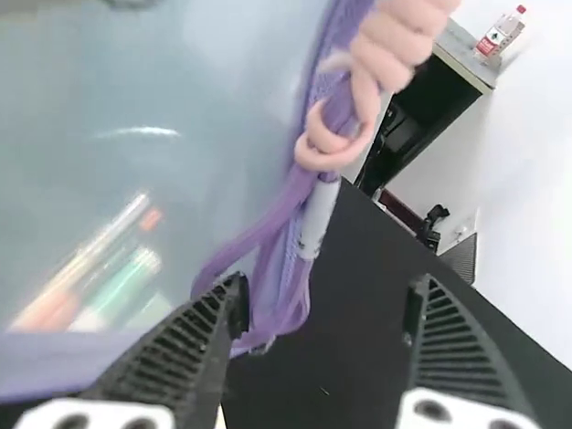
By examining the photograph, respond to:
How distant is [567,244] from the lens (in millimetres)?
982

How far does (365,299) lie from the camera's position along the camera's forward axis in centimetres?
40.9

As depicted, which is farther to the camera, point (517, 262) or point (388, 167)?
point (388, 167)

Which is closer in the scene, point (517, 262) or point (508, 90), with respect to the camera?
point (517, 262)

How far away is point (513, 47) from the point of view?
1.471 meters

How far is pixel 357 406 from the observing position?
0.332 m

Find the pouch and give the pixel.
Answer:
(131, 107)

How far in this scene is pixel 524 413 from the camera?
72 mm

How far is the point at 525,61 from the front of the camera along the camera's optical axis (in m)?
1.462

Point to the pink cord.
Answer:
[383, 60]

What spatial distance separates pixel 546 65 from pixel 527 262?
783mm

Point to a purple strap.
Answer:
(291, 249)

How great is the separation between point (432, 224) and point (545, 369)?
4.309 ft

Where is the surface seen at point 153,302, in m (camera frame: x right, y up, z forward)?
(-0.097, -0.065, 0.303)

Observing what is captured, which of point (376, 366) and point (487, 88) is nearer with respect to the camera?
point (376, 366)

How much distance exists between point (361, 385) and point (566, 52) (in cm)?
152.6

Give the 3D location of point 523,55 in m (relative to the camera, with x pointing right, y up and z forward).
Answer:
(0.832, 0.560, 1.462)

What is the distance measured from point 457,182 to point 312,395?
1578 millimetres

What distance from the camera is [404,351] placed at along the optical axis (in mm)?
393

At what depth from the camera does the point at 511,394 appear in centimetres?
7.7
